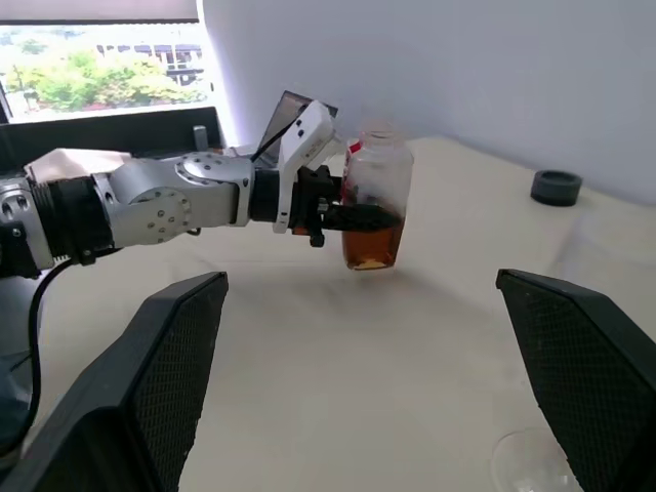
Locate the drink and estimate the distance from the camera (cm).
(371, 244), 41.3 cm
